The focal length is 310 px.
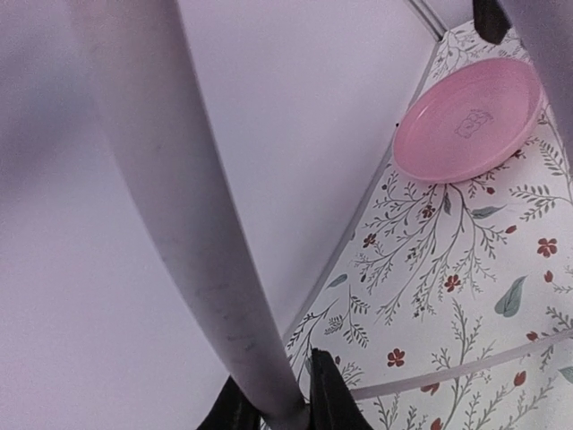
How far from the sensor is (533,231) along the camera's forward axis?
0.17m

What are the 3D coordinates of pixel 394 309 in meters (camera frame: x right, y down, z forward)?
(0.096, 0.085, 0.244)

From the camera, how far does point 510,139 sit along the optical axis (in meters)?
0.23

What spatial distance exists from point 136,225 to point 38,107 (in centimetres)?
17.7

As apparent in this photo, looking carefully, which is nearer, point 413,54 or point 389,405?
point 389,405

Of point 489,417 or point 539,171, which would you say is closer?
point 489,417

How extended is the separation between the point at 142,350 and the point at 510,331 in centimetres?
34.1

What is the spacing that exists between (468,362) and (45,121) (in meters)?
0.43

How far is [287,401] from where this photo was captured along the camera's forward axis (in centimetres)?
6.9

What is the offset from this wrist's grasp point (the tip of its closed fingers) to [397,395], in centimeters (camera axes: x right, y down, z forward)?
(8.3, 8.4, 9.3)

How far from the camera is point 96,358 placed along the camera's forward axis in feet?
0.86

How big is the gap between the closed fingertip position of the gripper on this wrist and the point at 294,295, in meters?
0.28

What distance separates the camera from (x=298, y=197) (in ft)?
1.23

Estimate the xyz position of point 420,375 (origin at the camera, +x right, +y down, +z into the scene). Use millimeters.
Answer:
(98, 119, 183)

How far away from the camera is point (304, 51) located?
38.8cm

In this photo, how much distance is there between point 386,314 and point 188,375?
0.759 ft

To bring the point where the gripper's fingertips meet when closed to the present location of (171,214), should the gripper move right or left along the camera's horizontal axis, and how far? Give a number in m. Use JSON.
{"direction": "left", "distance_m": 0.018}

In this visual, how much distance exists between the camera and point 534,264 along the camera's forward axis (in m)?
0.16

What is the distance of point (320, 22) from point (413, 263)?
0.37m

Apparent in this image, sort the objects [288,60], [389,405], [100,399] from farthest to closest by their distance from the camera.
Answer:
[288,60], [100,399], [389,405]

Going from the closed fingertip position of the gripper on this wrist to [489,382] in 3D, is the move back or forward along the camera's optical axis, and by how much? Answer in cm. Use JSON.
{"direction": "forward", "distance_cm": 4.7}

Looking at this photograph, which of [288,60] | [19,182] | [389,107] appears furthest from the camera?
[389,107]

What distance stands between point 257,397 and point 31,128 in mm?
343

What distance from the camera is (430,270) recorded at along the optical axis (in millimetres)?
239

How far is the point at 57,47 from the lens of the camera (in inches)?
9.77

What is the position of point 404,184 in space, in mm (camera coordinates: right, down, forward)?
(142, -32, 339)

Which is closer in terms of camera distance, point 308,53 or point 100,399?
point 100,399
